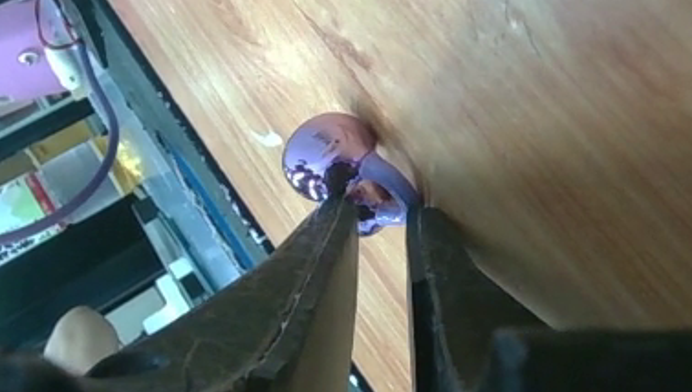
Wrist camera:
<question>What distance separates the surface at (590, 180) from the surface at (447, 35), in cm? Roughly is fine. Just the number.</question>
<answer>3</answer>
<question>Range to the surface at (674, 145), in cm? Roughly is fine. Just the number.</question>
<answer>8</answer>
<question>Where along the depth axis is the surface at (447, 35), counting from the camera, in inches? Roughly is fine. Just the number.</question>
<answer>4</answer>
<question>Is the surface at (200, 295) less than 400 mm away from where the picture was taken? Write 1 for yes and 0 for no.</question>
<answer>0</answer>
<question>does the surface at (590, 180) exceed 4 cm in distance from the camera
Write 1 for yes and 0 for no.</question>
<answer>1</answer>
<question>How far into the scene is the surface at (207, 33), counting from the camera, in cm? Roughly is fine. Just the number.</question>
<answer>24</answer>
